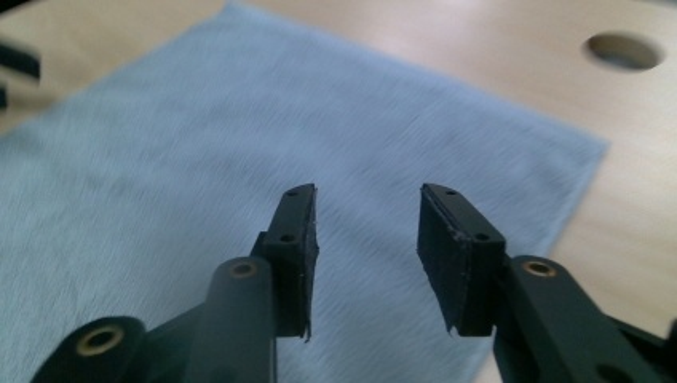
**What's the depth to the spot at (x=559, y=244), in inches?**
7.1

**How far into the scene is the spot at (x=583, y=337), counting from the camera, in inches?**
2.0

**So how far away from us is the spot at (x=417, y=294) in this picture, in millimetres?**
172

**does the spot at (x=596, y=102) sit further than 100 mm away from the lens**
Yep.

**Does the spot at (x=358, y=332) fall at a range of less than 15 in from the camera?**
Yep.

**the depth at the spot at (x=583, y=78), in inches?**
9.7

